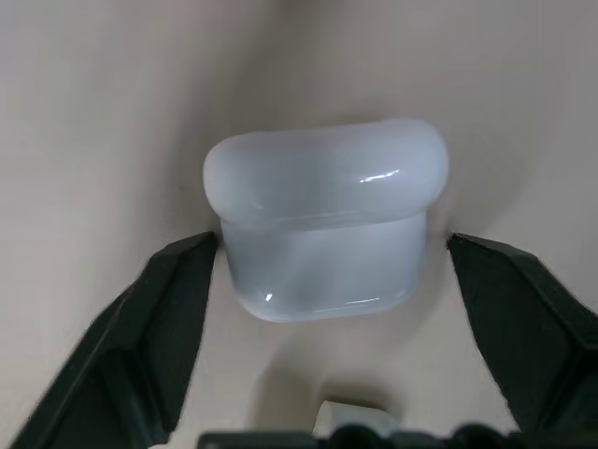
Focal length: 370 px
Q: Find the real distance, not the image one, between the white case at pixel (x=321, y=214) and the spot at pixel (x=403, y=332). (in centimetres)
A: 5.7
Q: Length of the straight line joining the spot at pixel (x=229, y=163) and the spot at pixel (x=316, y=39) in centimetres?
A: 3.8
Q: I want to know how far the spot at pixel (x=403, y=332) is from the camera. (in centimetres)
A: 11.1
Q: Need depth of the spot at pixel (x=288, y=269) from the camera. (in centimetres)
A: 8.7
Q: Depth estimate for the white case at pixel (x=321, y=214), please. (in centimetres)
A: 7.5
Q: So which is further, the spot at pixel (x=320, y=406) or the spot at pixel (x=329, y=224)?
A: spot at pixel (x=320, y=406)
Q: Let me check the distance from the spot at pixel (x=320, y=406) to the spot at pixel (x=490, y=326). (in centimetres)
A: 6.4
